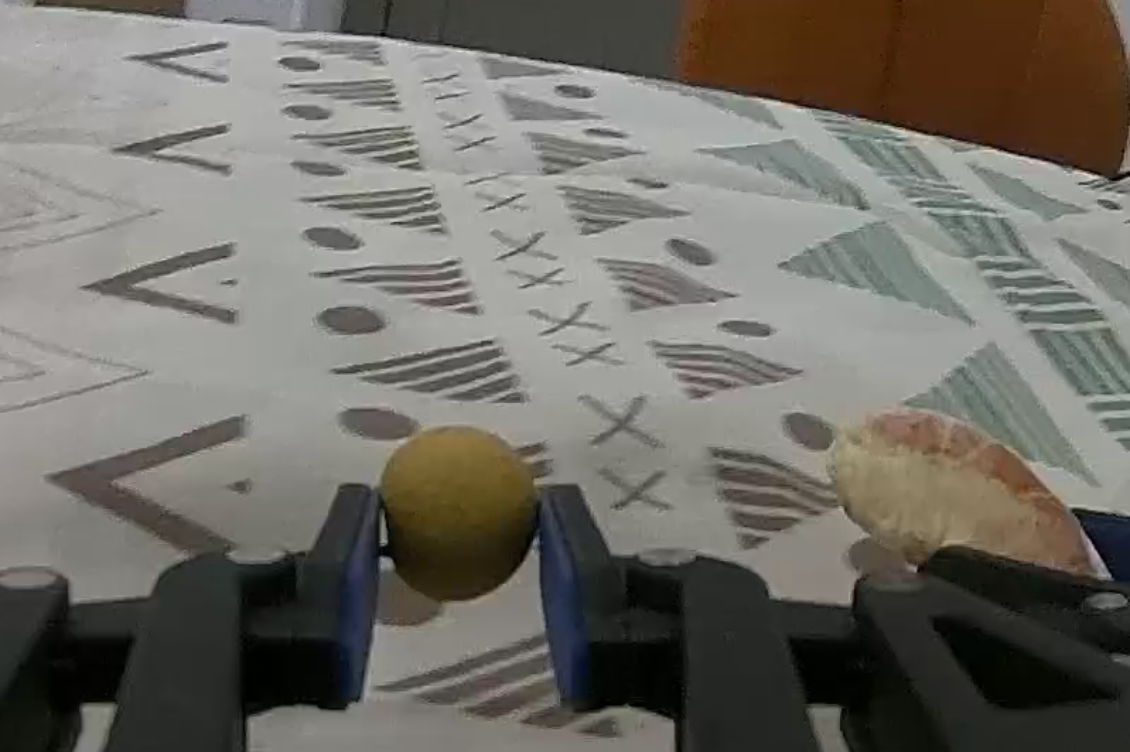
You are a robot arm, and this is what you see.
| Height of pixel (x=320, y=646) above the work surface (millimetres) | 83 |
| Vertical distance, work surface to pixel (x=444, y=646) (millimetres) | 0 |
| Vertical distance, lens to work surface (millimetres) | 166 |
